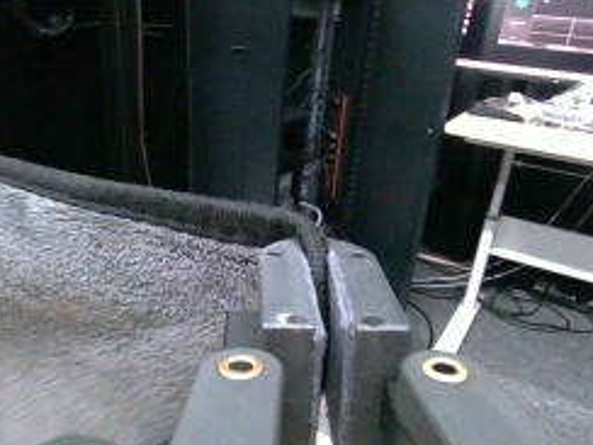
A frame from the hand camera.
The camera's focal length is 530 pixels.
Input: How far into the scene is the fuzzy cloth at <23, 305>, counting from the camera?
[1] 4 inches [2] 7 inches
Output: 2
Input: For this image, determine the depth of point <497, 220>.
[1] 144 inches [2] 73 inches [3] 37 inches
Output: 2
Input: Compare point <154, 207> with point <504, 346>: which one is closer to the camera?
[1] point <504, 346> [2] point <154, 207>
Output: 2
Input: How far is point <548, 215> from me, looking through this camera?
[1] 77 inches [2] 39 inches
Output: 1
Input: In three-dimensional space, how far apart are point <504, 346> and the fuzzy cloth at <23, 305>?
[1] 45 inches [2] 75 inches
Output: 2
